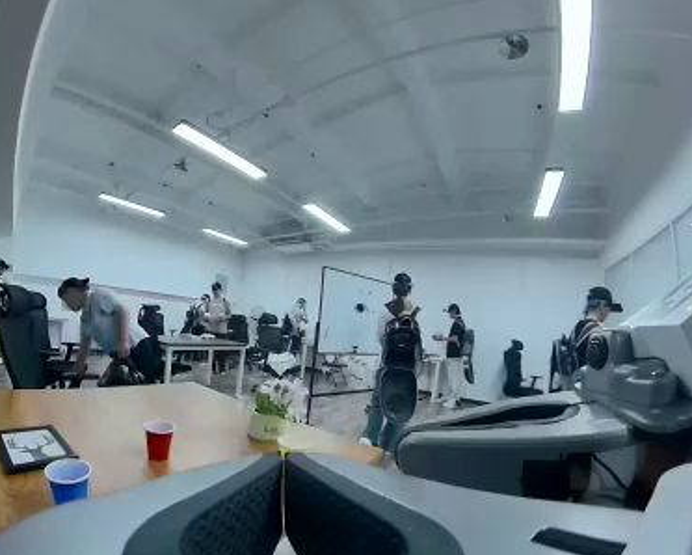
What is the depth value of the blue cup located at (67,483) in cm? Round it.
It's about 21 cm away.

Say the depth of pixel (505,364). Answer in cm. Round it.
Somewhere near 451 cm.

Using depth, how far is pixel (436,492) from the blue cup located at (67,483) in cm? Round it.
My estimate is 50 cm.

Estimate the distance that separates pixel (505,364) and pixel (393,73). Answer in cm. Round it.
Somewhere around 450 cm.

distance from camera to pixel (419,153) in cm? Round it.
I'd estimate 423 cm.

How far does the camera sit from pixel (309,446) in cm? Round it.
That's 70 cm.

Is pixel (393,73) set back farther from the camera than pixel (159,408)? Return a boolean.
True

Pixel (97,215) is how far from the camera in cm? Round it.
Depth: 426 cm.

